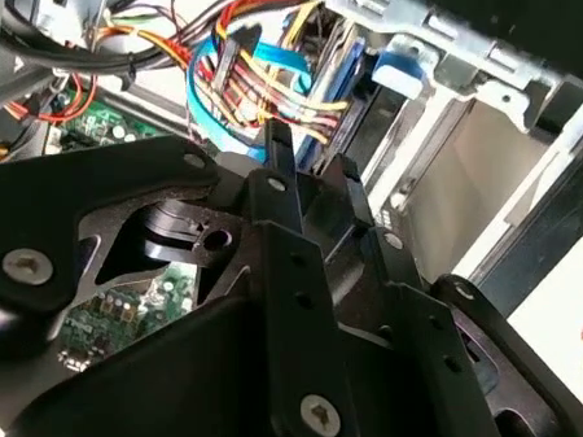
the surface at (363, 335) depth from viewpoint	9 cm
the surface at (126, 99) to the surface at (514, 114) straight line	26 cm
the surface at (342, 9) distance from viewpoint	16 cm
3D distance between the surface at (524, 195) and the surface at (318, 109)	8 cm
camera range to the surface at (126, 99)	35 cm
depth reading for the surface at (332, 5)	16 cm
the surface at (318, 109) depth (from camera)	18 cm
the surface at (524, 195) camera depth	18 cm
